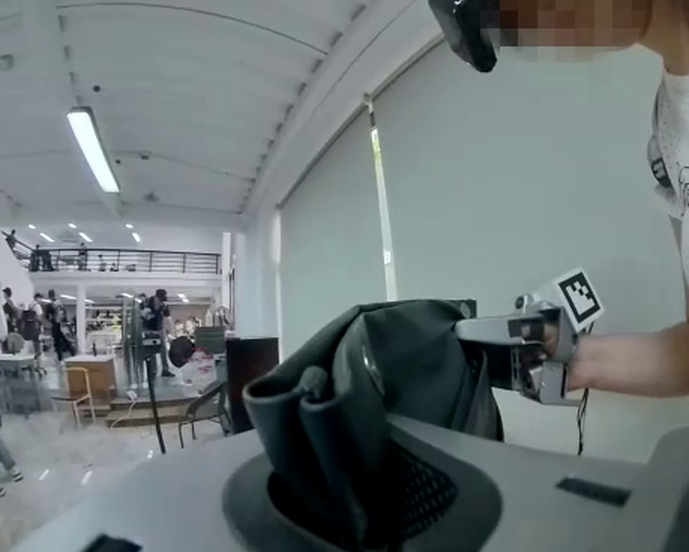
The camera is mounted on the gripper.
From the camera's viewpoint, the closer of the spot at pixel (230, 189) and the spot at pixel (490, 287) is the spot at pixel (490, 287).
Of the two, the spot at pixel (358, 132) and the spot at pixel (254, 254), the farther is the spot at pixel (254, 254).
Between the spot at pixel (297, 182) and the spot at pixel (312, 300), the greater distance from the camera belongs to the spot at pixel (297, 182).
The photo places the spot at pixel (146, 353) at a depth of 125 cm.
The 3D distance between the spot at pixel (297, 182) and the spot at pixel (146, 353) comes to 203 cm.
